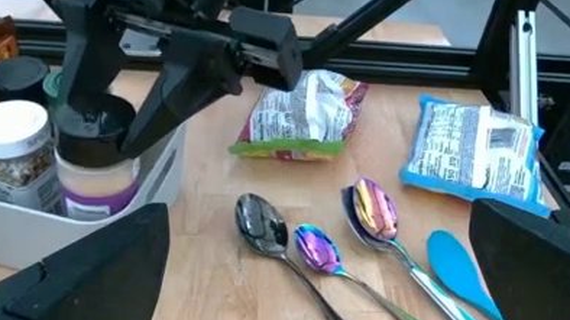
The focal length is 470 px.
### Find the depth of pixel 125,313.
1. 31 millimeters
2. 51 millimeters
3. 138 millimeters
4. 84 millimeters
4

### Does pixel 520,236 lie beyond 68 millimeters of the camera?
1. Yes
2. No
1

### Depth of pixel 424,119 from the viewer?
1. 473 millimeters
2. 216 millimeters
1

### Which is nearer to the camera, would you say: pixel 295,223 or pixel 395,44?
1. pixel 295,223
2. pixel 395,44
1

